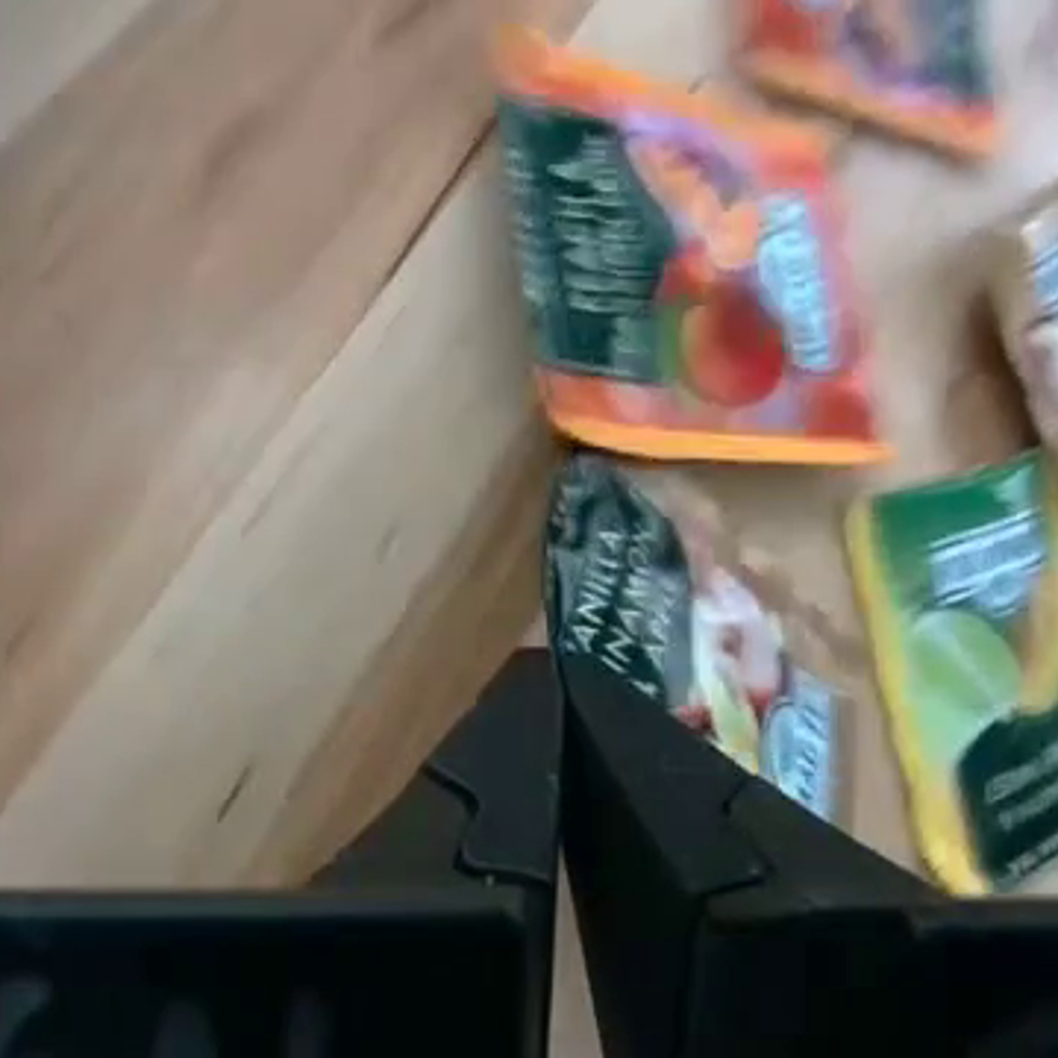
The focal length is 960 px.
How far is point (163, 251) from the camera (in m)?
0.113
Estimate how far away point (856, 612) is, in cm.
16.4
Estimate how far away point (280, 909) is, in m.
0.034
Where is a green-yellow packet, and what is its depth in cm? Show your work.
Location: (962, 545)
Edge pixels: (950, 481), (1039, 868)
Apparent span = √((1039 − 950)² + (868 − 481)²) = 397 px
Real span ≈ 7.5 cm
Depth = focal length × real span / apparent span = 960 × 7.5 / 397 = 18.1 cm
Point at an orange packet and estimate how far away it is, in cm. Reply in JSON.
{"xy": [689, 289], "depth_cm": 15.0}
